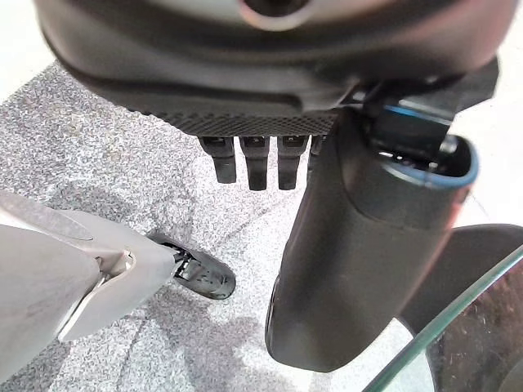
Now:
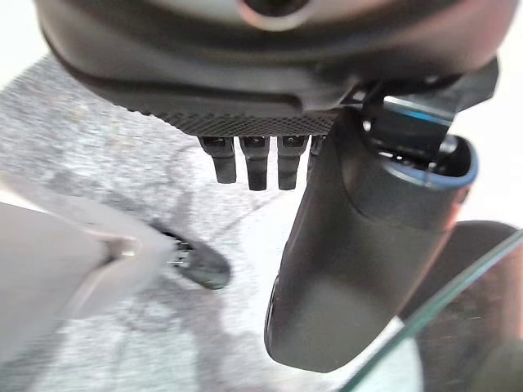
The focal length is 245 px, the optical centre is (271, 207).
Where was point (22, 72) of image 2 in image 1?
[21, 87]
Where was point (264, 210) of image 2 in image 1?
[266, 217]
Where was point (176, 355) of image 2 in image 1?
[180, 368]
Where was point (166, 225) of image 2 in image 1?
[166, 236]
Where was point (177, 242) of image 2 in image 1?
[177, 253]
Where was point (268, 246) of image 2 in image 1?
[272, 253]
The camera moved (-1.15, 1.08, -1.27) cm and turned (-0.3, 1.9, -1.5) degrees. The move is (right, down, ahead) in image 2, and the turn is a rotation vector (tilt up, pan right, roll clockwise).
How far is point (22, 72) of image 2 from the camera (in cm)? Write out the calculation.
Match in image 1: (21, 87)
Lens distortion: too large to triangulate
Depth by eye ≈ 42.0 cm
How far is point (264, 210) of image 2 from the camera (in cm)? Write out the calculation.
Match in image 1: (266, 217)
Lens distortion: small
With the camera's turn undone = (266, 217) rotated by (0.3, -1.9, 1.5) degrees = (258, 215)
Shift in x = 258 - 264 = -6 px, too small to triangulate
Depth by eye ≈ 52.8 cm
